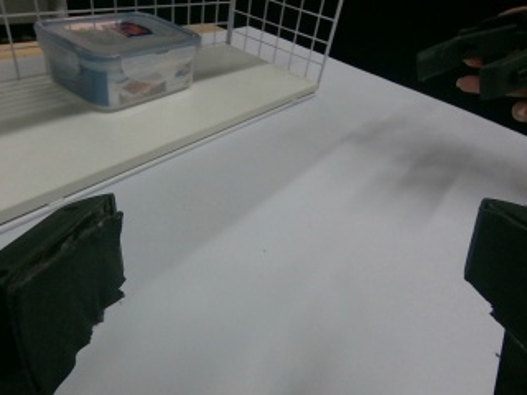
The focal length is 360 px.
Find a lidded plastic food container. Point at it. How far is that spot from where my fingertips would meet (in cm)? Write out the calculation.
Where the fingertips would meet: pixel (292, 218), depth ≈ 11.2 cm
Lidded plastic food container: pixel (117, 55), depth ≈ 27.3 cm
Forward = object depth - fingertip depth = 27.3 - 11.2 = 16.1 cm
Right of the fingertips ≈ -11.9 cm
Down from the fingertips ≈ -11.6 cm
Total distance = sqrt(forward^2 + right^2 + down^2) = sqrt(16.1^2 + (-11.9)^2 + (-11.6)^2) = 23.1 cm
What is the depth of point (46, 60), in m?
0.30
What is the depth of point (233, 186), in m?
0.28
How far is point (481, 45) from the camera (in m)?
0.32
